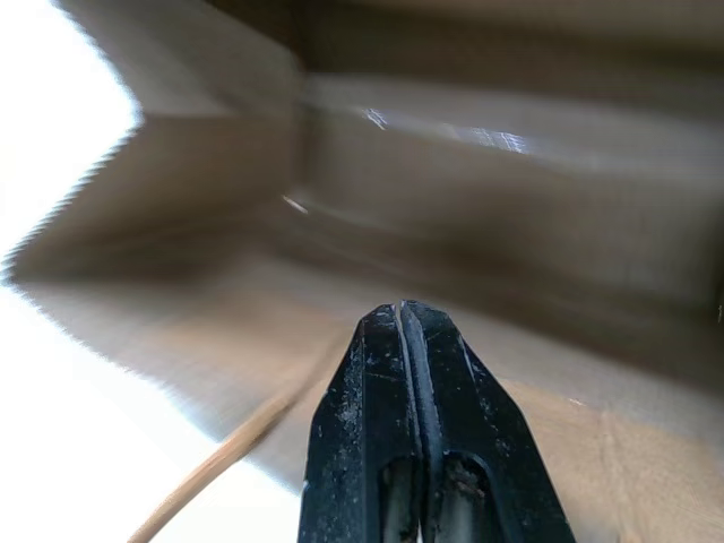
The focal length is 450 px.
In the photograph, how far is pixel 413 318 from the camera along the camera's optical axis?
0.274 feet

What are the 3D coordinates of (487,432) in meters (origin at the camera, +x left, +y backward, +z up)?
(-0.018, -0.061, -0.022)

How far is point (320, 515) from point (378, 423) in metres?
0.014

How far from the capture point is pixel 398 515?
0.061 m

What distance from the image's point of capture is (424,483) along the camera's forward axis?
0.199 feet

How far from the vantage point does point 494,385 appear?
0.070m

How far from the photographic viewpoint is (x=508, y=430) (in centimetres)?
6.2

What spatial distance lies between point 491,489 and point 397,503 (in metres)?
0.013

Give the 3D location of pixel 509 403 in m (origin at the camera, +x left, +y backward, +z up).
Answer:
(-0.023, -0.067, -0.020)

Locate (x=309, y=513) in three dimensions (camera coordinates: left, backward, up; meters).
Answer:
(0.005, -0.054, -0.029)

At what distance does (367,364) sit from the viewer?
0.234 ft

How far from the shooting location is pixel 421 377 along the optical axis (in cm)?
7.0

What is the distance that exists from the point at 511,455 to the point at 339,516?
0.024 metres

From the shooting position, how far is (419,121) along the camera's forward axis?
25.9cm

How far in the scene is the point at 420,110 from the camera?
0.852 ft
